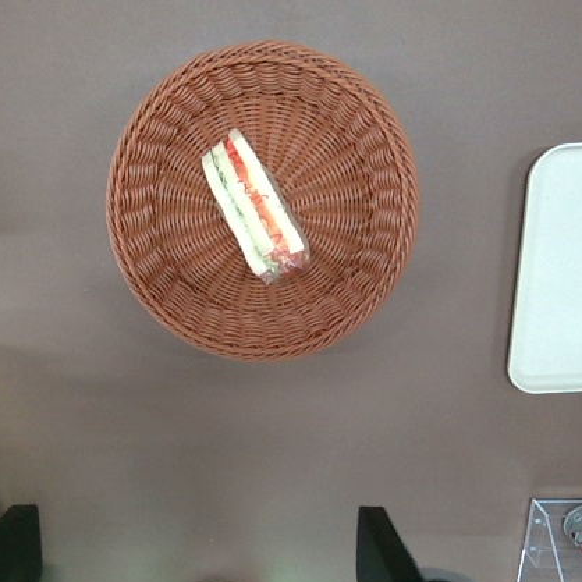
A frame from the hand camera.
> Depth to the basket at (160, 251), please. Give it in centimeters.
Looks like 56.2 centimeters.
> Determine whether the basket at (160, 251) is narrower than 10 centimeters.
no
